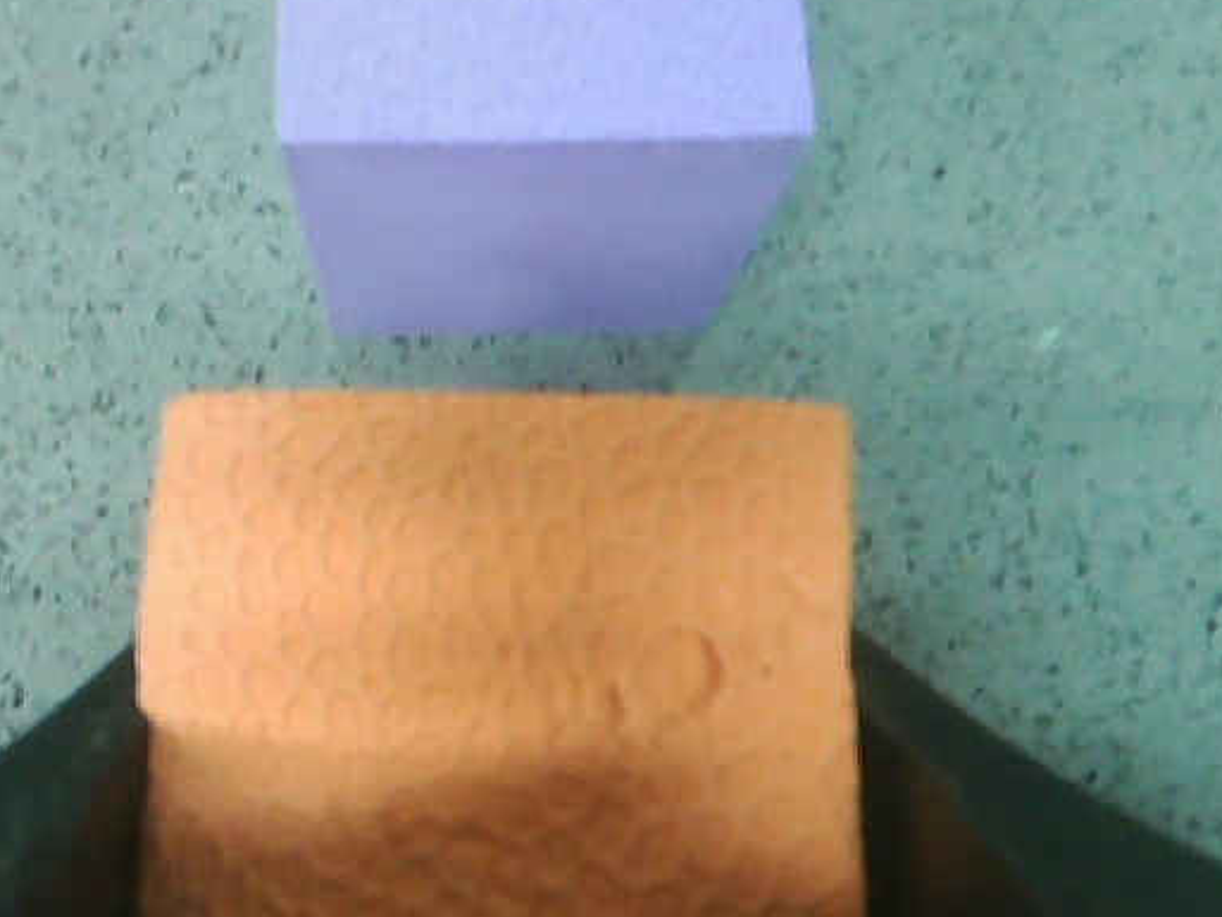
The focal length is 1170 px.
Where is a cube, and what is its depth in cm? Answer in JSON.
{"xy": [546, 110], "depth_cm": 13.1}
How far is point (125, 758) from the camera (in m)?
0.09
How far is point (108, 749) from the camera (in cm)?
8.8
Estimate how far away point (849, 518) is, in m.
0.09
